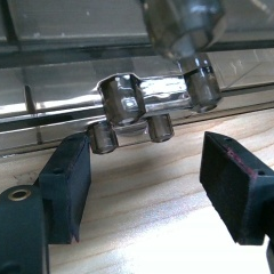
Operator: distance camera pixel [135, 137]
Use mm. Just the number.
Robot: 155
Operator: Is pixel [26, 218] more remote from the camera than pixel [143, 89]?
Robot: no
Operator: What's the camera's distance to pixel [166, 245] (mm)? Just the number.
Robot: 144
Operator: Is pixel [271, 158] farther from the camera than pixel [234, 144], or is it the other way around?
Robot: pixel [271, 158]
Operator: How far does the camera sit from pixel [131, 32] (mm)? Just the number.
Robot: 61
Operator: Measure pixel [135, 137] to pixel [271, 158], straight line. Use mm. Just the number.
Robot: 102
Operator: How far do you reckon pixel [166, 245] is from pixel [131, 32] (mm)? Just the number.
Robot: 123
